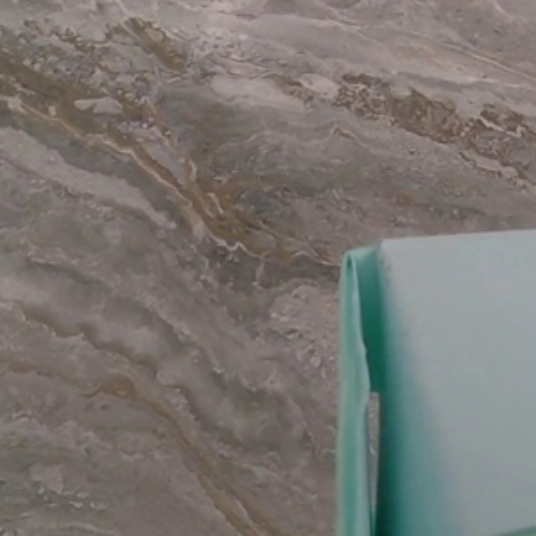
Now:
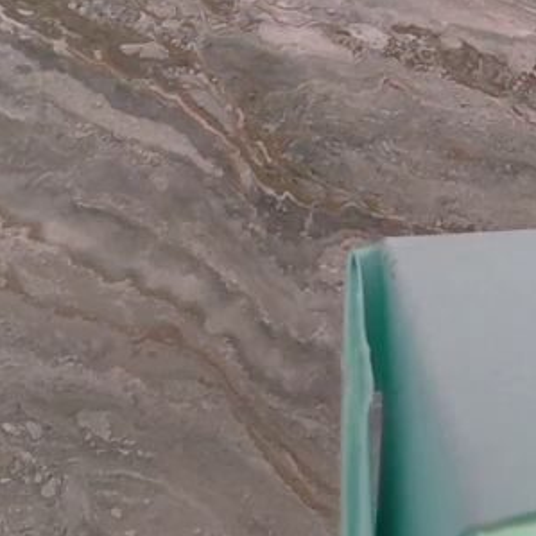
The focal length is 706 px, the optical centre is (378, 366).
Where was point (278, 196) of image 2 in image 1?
[230, 247]
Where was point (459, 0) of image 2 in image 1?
[409, 49]
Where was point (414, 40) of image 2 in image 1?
[365, 89]
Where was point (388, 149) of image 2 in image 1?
[338, 197]
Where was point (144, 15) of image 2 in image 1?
[98, 70]
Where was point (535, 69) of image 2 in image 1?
[482, 114]
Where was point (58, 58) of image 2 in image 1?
[12, 115]
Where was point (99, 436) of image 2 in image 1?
[52, 490]
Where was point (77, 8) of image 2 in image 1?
[32, 64]
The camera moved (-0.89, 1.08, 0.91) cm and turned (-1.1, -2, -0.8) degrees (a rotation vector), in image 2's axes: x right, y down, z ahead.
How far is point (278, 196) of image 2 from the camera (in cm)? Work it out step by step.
In image 1: (230, 247)
Lens distortion: small
Corrected for the turn = (230, 247) rotated by (1.1, 2, 0.8) degrees = (257, 232)
Shift in y = 232 - 196 = 36 px
Pixels from centre = 232 - 366 = -134 px
Depth = (focal length · move down - pixels from centre · move ahead) / shift = (706 · 1.08 - (-134) · 0.91) / 36 = (762.48 - (-121.94)) / 36 = 884.42 / 36 = 24.6 cm
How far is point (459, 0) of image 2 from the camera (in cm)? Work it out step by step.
In image 1: (409, 49)
Lens distortion: small
Corrected for the turn = (409, 49) rotated by (1.1, 2, 0.8) degrees = (439, 32)
Shift in y = 32 - 0 = 32 px
Pixels from centre = 32 - 366 = -334 px
Depth = (focal length · move down - pixels from centre · move ahead) / shift = (706 · 1.08 - (-334) · 0.91) / 32 = (762.48 - (-303.94)) / 32 = 1066.42 / 32 = 33.3 cm
